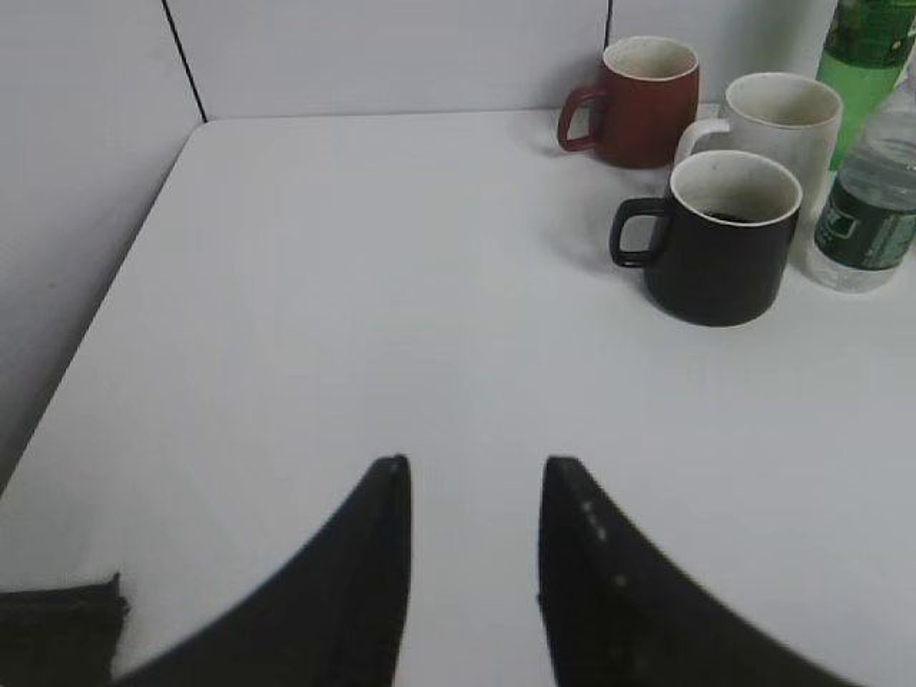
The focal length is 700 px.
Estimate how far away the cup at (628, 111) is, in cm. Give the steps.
True size ≈ 11.2 cm
Edge pixels: (613, 163), (650, 37)
Size in pixels = √((650 − 613)² + (163 − 37)²) = 131 px
Depth = focal length × true size ÷ size in pixels = 700 × 11.2 ÷ 131 = 59.8 cm
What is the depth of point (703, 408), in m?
0.426
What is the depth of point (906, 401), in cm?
42.3
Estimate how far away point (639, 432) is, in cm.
41.6
